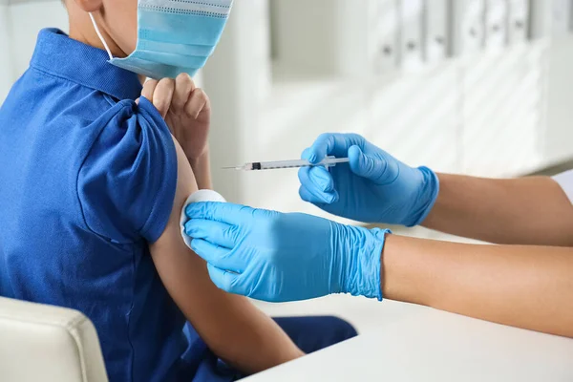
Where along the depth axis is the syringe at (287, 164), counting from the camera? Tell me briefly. 1121 mm or so.
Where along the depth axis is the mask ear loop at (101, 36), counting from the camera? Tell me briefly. 1062 mm or so.
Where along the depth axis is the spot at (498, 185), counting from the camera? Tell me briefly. 1324 mm or so.
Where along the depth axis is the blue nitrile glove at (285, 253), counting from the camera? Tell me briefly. 995 mm or so.
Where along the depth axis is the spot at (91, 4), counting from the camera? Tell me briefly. 1056 mm or so.
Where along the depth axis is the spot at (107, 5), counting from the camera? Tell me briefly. 1060 mm or so.
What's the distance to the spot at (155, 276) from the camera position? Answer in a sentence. I'd say 1058 mm.
